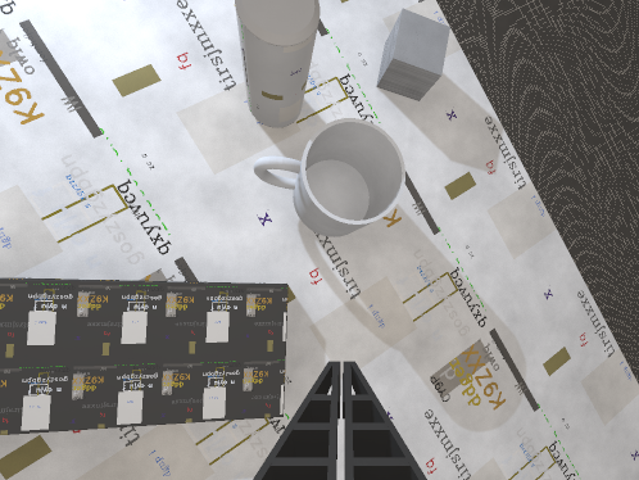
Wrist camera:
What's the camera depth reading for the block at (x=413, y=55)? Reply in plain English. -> 32.2cm.
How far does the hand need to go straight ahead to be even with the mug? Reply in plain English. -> About 25.3cm along the axis.
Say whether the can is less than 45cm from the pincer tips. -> Yes.
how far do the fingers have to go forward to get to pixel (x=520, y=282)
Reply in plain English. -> It's 23.0cm.
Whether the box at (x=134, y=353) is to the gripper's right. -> No.
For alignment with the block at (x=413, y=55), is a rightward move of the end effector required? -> Yes.
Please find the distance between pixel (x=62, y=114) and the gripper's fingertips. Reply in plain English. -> 34.5cm from the fingertips.
